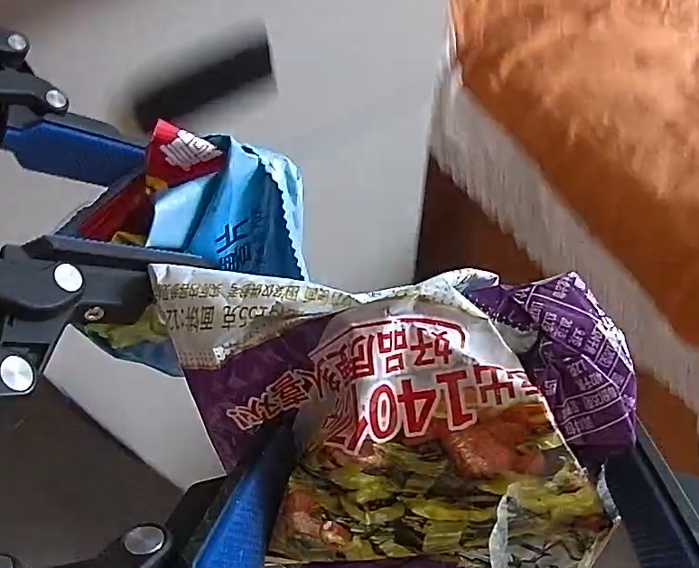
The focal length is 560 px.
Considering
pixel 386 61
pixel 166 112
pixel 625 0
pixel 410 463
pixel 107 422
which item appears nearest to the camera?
pixel 410 463

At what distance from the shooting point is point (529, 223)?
0.568 metres

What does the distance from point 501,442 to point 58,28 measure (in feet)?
0.691

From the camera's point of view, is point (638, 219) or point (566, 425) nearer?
point (566, 425)

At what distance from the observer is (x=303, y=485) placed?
0.327 feet

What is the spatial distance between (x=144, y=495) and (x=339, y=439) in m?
0.854

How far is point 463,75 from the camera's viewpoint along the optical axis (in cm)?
57.8

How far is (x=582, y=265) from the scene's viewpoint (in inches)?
20.94

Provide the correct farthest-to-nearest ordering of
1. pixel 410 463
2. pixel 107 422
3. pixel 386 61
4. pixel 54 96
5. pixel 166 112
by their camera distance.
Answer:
pixel 107 422 > pixel 386 61 > pixel 166 112 > pixel 54 96 > pixel 410 463

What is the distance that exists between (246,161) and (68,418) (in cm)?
93.1

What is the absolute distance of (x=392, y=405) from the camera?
0.095 metres

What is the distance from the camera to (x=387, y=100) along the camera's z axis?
0.353 m

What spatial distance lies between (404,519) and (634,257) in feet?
1.538

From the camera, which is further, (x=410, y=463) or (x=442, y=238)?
(x=442, y=238)

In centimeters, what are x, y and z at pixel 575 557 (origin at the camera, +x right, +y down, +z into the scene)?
(4.1, 5.2, 8.8)

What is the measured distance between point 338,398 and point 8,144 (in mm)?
113

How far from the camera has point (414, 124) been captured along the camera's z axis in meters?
0.389

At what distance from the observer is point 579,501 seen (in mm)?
88

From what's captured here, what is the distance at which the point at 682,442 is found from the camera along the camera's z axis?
51.1 centimetres

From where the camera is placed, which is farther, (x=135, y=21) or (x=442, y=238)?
(x=442, y=238)

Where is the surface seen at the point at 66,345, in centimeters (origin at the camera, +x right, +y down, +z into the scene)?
(-18.2, 3.7, 31.8)

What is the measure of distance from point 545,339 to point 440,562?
47 millimetres

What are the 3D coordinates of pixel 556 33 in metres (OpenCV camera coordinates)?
(0.236, -0.303, 0.580)
